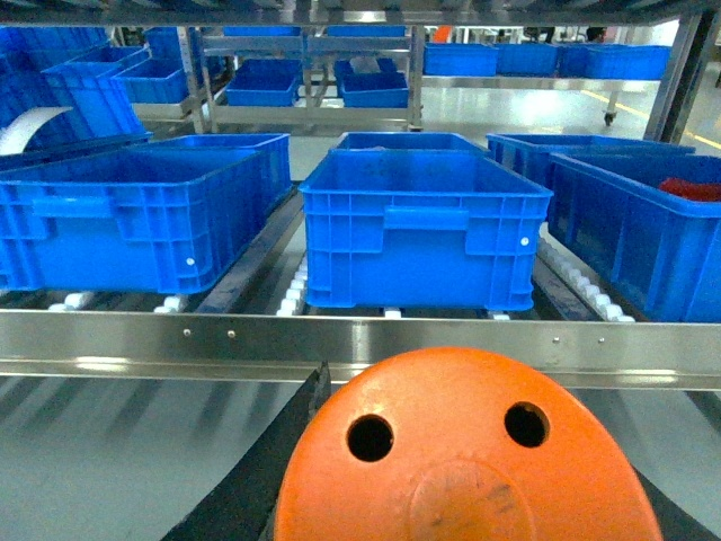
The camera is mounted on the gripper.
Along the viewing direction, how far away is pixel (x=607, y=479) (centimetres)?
Approximately 6.6 cm.
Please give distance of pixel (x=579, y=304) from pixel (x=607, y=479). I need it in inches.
Approximately 23.3 in.
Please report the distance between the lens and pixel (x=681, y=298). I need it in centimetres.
Approximately 58.1 cm.
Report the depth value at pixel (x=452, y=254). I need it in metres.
Approximately 0.590 m.
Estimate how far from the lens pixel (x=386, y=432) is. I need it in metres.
Approximately 0.072 m.
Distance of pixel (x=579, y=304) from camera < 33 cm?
No.
